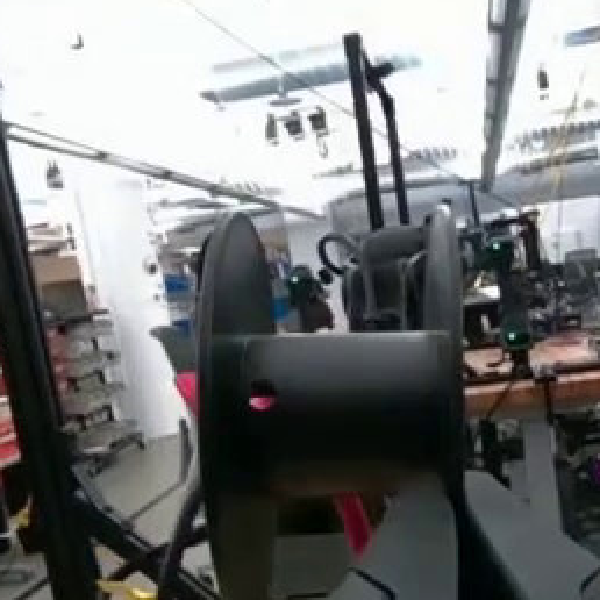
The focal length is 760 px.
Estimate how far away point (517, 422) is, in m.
2.401
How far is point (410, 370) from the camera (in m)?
0.119
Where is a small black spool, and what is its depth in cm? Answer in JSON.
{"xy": [331, 408], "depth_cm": 11.9}
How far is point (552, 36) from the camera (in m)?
5.220
